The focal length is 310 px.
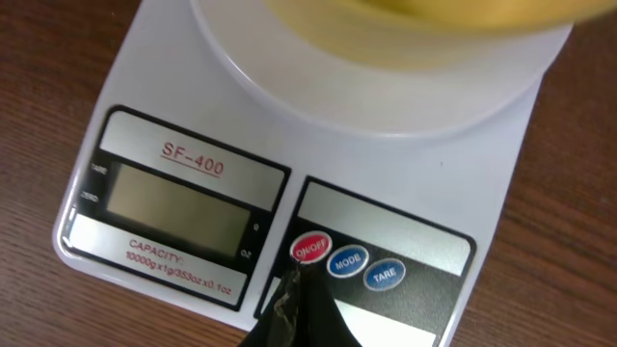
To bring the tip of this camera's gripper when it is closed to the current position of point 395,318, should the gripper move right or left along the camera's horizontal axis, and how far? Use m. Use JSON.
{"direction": "right", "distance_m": 0.033}

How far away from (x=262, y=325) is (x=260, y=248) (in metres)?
0.05

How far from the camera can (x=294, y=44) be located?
3.95 inches

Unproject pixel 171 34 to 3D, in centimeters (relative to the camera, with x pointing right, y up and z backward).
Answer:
(-5.0, 5.1, -11.2)

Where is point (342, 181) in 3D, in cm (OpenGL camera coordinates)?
(1.2, -0.3, -11.3)

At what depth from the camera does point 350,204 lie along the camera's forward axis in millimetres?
113

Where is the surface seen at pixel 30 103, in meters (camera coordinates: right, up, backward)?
(-0.117, 0.030, -0.130)

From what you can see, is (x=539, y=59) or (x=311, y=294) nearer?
(x=311, y=294)

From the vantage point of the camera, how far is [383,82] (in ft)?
0.33

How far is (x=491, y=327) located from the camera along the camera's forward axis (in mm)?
134

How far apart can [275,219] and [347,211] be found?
2.6 cm

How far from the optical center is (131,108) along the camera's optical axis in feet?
0.36

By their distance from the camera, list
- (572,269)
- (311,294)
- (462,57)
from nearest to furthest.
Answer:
1. (311,294)
2. (462,57)
3. (572,269)

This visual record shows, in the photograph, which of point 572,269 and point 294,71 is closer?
point 294,71

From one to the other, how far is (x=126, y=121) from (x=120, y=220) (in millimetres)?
35

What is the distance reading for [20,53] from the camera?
0.431 feet

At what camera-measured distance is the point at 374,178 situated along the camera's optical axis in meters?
0.11

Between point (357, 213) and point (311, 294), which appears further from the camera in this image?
point (357, 213)

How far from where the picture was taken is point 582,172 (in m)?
0.14

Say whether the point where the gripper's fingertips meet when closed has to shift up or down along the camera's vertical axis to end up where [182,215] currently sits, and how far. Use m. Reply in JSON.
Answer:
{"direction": "up", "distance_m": 0.019}

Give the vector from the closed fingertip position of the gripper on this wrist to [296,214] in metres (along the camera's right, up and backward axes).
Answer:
(-0.004, 0.019, -0.018)

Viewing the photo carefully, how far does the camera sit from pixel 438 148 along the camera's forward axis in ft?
0.38

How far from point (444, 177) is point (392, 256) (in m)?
0.04

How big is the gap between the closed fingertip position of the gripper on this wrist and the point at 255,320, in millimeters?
33

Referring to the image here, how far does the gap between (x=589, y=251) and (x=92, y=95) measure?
23.0cm

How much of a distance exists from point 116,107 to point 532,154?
175mm

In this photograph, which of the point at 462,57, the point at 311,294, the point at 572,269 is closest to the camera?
the point at 311,294
